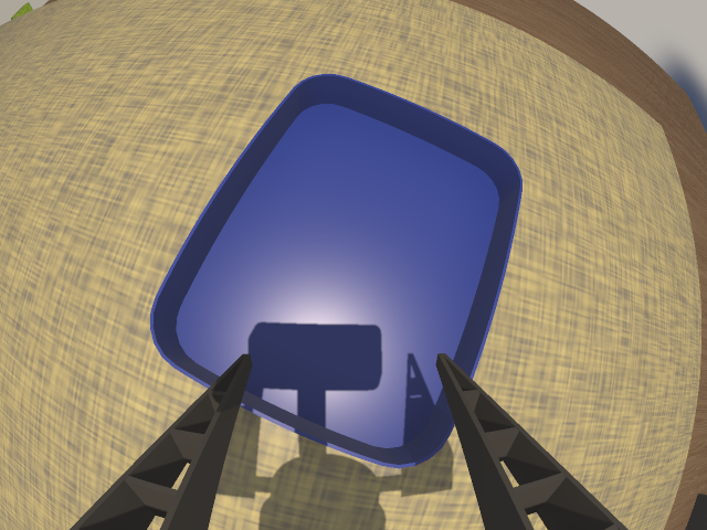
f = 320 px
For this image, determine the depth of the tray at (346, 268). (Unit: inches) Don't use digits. eight inches
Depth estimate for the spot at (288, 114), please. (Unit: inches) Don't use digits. eight inches
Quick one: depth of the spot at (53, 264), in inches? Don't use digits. seven inches
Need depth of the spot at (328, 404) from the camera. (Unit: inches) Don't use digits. seven inches
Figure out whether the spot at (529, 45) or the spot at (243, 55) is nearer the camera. the spot at (243, 55)
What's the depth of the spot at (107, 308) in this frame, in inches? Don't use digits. seven inches
